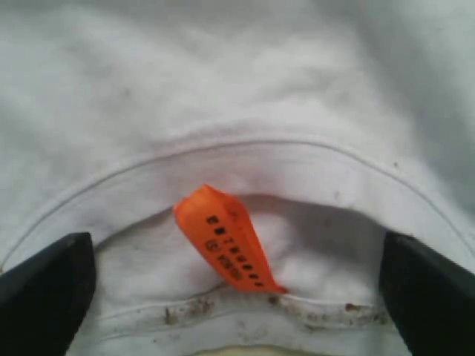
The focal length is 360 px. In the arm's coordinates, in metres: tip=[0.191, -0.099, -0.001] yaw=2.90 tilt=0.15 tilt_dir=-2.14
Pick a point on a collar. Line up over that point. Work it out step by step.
Collar: at (246, 160)
Going straight down, the gripper lands at: (241, 258)
Error right in the image ~ 0.001 m
Error up in the image ~ 0.032 m
Image right, in the arm's axes = (cos(yaw), sin(yaw)) = (cos(2.90), sin(2.90)) = (-0.971, 0.239)
Image up, in the arm's axes = (-sin(yaw), cos(yaw)) = (-0.239, -0.971)
Move = error right * image right + error up * image up = 0.001 * (-0.971, 0.239) + 0.032 * (-0.239, -0.971) = (-0.009, -0.031) m
Target = tip + move = (0.191, -0.099) + (-0.009, -0.031) = (0.182, -0.130) m
Length of the move = sqrt((-0.009)**2 + (-0.031)**2) = 0.032 m
Lined up before moving (within 0.02 m)? 0.032 >= 0.02, so no
